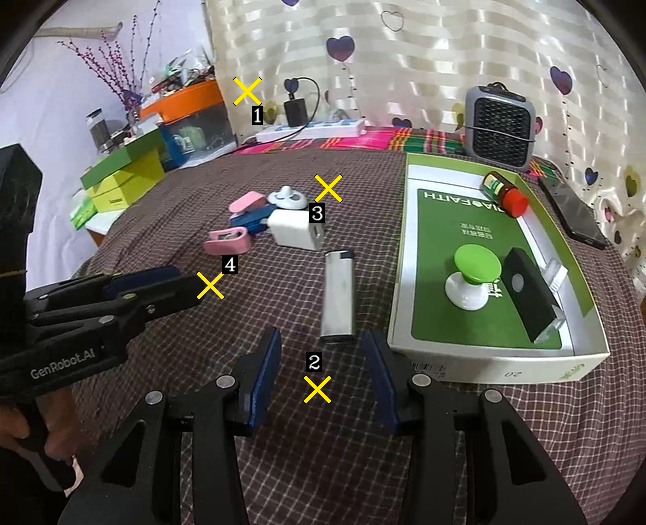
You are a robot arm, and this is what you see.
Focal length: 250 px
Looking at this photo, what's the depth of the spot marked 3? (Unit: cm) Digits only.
28.7
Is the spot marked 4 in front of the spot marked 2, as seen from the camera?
no
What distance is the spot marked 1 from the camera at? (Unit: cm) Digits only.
52.1
